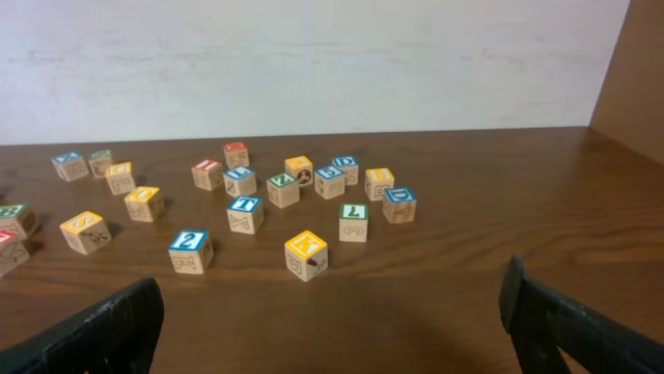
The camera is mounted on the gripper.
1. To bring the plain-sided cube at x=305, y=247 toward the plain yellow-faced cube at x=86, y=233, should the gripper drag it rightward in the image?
no
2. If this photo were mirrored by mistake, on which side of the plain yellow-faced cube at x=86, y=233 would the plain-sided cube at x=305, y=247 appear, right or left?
left
